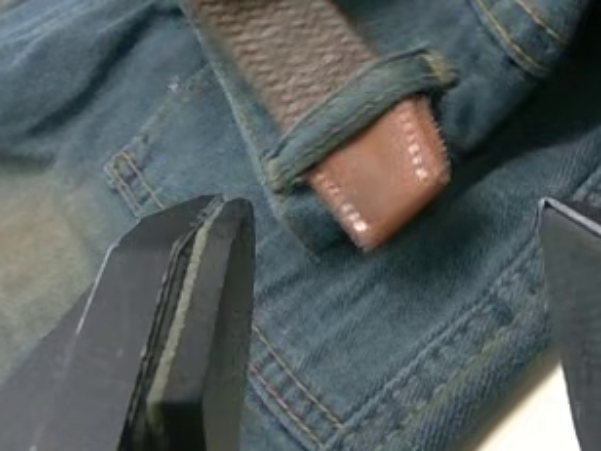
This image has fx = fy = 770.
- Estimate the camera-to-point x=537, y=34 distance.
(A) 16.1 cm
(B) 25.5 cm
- A
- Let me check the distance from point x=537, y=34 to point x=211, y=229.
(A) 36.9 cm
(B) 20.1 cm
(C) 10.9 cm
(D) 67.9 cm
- C
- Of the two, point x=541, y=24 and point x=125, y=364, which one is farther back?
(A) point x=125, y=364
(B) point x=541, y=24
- B
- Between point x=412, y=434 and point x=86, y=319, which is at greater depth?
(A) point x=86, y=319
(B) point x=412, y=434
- B
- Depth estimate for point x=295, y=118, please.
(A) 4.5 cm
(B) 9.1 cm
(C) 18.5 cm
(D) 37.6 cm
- C
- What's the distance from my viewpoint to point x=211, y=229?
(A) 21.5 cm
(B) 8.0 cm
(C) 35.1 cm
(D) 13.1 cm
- B
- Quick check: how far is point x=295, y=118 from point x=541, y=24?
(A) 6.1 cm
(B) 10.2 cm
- A
